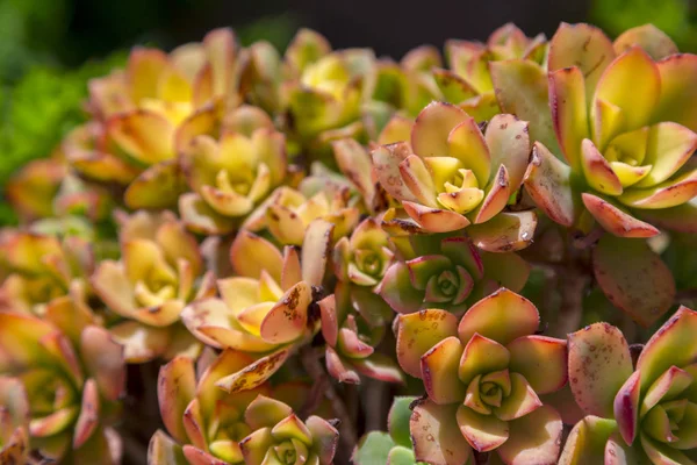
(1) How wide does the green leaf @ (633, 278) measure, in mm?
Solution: 23 millimeters
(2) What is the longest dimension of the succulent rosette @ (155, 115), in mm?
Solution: 90 millimeters
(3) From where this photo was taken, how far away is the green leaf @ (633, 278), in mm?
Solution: 401 millimeters
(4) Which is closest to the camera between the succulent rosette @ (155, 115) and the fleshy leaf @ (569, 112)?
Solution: The fleshy leaf
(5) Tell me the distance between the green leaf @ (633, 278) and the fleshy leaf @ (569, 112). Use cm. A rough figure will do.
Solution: 6 centimeters
